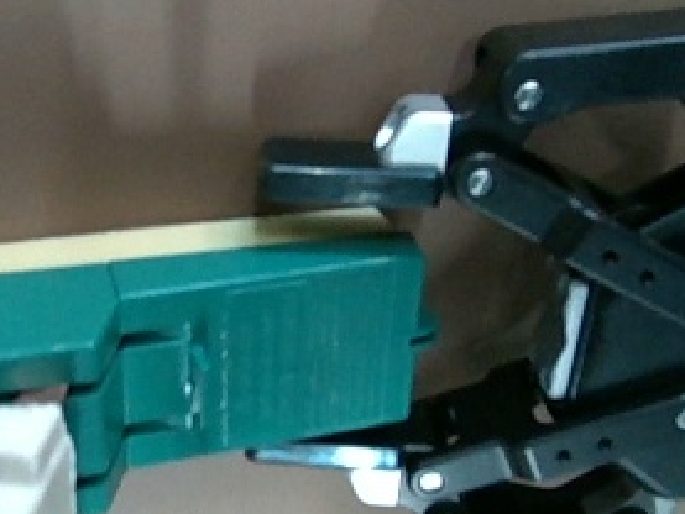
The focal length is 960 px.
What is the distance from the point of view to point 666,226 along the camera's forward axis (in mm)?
208

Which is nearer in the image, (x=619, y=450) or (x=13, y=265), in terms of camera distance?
(x=13, y=265)

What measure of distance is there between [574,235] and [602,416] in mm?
44

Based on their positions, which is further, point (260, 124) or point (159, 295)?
point (260, 124)

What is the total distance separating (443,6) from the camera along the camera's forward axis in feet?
0.717

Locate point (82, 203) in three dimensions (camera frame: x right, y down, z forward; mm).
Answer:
(-57, -12, 206)

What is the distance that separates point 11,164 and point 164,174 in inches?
1.33

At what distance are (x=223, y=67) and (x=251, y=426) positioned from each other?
7.8 centimetres

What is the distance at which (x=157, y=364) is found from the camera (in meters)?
0.193

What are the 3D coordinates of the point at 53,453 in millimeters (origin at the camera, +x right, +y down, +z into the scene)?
(-50, 34, 160)

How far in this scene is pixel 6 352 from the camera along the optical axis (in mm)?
166

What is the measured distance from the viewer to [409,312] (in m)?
0.215

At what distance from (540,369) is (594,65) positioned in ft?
0.243

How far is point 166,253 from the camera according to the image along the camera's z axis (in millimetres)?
202

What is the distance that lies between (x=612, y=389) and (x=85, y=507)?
0.386 feet

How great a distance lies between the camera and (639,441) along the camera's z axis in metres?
0.223

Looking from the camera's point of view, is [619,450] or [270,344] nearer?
[270,344]

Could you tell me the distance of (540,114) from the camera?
19.5cm

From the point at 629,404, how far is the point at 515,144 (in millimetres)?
63

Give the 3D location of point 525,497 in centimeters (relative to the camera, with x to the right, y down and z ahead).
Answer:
(4.5, 6.1, 24.9)

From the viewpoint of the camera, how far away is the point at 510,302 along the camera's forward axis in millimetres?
261
